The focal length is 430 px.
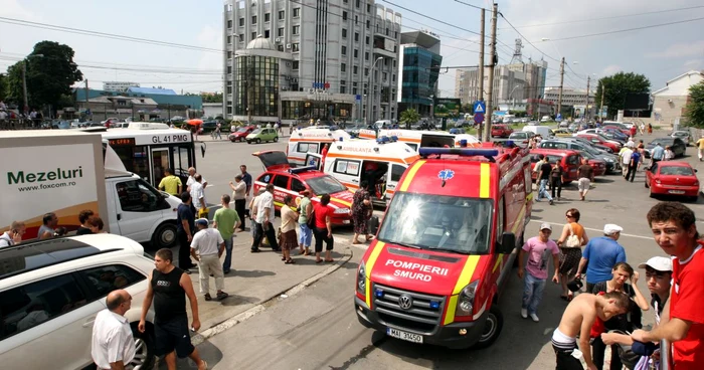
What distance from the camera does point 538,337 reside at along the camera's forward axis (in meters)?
6.49

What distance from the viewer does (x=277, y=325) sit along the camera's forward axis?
22.5 ft

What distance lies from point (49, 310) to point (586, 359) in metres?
5.42

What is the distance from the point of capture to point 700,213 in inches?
617

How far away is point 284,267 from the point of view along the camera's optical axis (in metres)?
9.49

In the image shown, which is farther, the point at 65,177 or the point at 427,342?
the point at 65,177

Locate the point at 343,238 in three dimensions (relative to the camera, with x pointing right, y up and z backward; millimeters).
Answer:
(-237, -1493, -11969)

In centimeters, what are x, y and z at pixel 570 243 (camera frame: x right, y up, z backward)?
(382, -103, -754)

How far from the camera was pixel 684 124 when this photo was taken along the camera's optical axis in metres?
54.9

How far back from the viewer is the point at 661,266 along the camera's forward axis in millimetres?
3965

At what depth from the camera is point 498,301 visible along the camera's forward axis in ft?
22.8

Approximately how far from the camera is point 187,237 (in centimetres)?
870

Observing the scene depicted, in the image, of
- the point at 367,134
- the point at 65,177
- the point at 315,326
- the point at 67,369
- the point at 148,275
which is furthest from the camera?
the point at 367,134

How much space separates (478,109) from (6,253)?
1852 centimetres

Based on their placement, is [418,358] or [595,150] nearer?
[418,358]

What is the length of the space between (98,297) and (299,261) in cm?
536

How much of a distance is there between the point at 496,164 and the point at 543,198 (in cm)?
1194

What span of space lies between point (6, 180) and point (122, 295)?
17.4 feet

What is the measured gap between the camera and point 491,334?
19.7 ft

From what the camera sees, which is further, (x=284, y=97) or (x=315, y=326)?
(x=284, y=97)

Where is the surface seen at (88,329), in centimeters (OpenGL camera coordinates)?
(-290, -158, -473)

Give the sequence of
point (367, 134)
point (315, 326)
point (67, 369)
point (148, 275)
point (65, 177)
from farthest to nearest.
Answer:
point (367, 134), point (65, 177), point (315, 326), point (148, 275), point (67, 369)

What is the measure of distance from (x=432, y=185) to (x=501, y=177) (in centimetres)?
121
